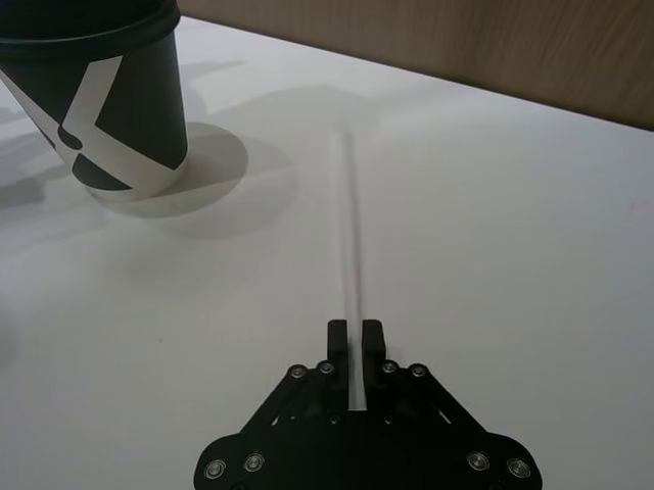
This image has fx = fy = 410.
Operator: Please tell me the depth of the cup seen at [112, 112] as seen from the camera. Report lengths in centimetres. Digits only.
Robot: 18.5
Operator: What depth would a depth sensor at the camera report for the straw seen at [353, 246]? Report lengths in centimetres. Digits only.
Robot: 21.6
Operator: Range to the surface at [49, 425]? Report lengths in centimetres. Digits only.
Robot: 15.1
Operator: which of the surface at [625, 144] and the surface at [599, 201] does the camera see from farther away
Robot: surface at [625, 144]
Operator: Compute the depth of the surface at [506, 346] in camera coordinates. Report lengths in centimetres. Digits only.
Robot: 17.9
Operator: If you measured from the camera, how much farther would the surface at [180, 42] be than the surface at [203, 310]? Report lengths in centimetres. Digits only.
Robot: 18.5
Operator: Distance of the surface at [448, 103] from the lens? Report lengths in centimetres. Digits only.
Robot: 31.7
